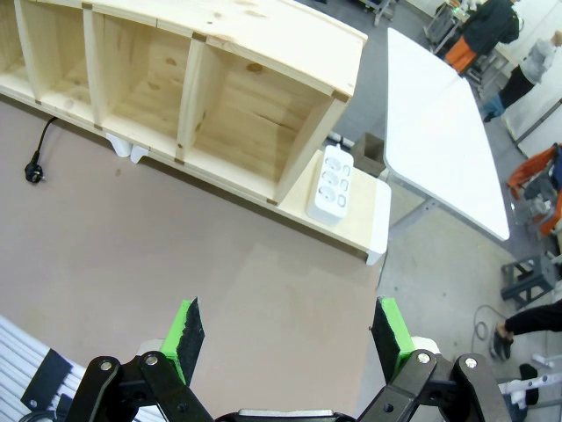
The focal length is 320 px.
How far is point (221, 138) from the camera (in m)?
0.61
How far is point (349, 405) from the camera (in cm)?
51.9
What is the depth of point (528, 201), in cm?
278.3
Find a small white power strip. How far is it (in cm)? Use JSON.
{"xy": [328, 201], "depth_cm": 60.1}
